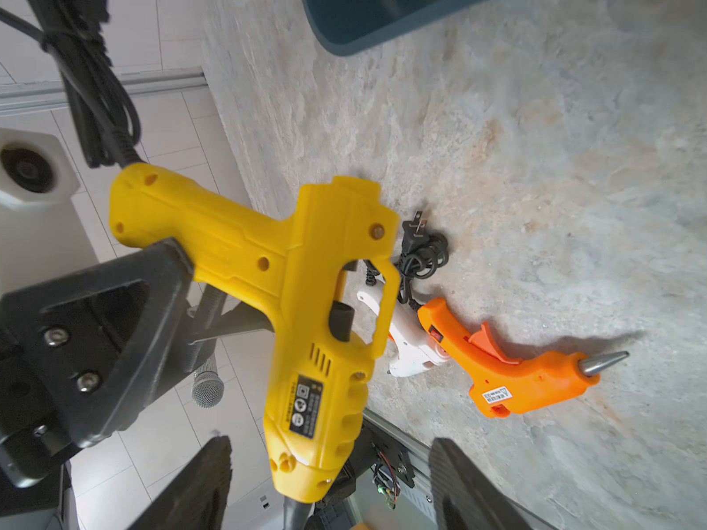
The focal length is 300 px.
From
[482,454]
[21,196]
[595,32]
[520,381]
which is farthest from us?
[482,454]

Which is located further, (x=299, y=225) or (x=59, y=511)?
(x=59, y=511)

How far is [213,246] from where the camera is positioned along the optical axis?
111 mm

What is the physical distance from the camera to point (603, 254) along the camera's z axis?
0.184m

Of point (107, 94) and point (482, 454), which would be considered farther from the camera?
point (482, 454)

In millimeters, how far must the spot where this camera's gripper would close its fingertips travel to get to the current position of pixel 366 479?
583

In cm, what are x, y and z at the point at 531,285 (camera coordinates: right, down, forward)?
(12.6, 1.5, 22.4)

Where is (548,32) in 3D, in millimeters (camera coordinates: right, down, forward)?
(101, -113, 171)

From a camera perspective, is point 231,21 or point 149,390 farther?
point 231,21

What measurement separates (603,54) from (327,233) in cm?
16.3

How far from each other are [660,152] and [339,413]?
183 mm

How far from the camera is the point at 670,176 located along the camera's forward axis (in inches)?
6.04

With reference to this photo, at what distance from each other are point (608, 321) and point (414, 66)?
210 millimetres

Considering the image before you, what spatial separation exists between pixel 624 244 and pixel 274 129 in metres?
0.450

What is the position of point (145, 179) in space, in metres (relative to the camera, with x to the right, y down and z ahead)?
(-0.084, -0.032, 0.115)

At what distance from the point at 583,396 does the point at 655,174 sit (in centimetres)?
14.2

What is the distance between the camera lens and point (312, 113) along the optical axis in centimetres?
37.6

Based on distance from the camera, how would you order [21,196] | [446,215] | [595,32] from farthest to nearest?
[446,215], [595,32], [21,196]

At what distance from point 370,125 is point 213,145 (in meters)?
0.601

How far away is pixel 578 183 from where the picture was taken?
0.598 ft

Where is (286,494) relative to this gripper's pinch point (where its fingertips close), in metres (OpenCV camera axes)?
(-0.019, 0.027, 0.016)

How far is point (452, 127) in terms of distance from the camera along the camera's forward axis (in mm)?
232

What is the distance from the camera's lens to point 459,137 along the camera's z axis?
23.0cm

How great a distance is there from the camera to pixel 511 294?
0.239 m

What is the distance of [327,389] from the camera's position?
0.102 m

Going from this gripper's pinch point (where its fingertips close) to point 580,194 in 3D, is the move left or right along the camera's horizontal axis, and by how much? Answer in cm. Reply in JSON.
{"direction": "right", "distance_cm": 13.6}

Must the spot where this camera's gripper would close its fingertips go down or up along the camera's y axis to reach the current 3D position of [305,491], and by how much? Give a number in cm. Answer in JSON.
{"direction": "down", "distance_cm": 2.4}
